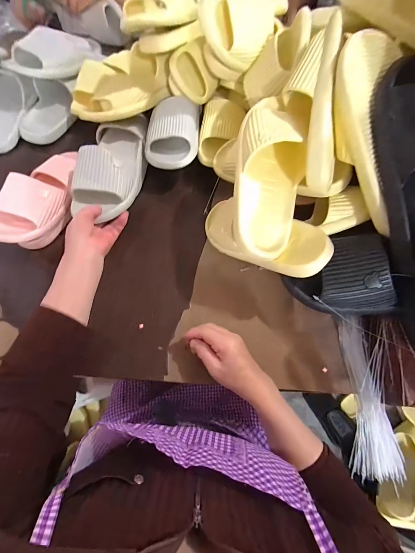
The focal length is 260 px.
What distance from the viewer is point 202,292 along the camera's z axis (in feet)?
1.52

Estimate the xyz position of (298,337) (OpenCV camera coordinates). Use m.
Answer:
(0.153, 0.102, 0.430)

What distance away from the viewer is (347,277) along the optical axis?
0.36 m

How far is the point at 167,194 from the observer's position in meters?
0.57

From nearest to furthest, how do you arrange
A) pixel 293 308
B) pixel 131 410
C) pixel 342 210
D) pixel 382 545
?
pixel 382 545 < pixel 342 210 < pixel 293 308 < pixel 131 410

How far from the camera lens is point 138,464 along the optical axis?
252 millimetres

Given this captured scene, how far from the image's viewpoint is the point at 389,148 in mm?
311

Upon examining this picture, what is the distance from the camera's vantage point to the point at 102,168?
0.47 meters

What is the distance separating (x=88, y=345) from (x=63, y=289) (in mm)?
93

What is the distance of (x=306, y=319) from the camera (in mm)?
442

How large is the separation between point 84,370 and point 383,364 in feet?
1.47

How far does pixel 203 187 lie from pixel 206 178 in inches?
0.99

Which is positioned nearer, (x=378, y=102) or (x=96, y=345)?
(x=378, y=102)

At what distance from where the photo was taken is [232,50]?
44.4 centimetres

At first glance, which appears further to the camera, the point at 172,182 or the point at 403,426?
the point at 403,426

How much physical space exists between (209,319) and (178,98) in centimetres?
45.6

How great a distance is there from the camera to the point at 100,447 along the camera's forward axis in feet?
0.99

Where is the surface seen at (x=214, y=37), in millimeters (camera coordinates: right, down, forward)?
(13, -411, 443)

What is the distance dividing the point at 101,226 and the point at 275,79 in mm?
389

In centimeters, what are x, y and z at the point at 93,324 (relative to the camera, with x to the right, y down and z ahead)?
(-18.2, 7.6, 40.8)

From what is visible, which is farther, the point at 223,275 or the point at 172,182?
the point at 172,182

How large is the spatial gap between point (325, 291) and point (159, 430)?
0.927 feet

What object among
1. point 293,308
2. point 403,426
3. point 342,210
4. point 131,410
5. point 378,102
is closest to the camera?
point 378,102
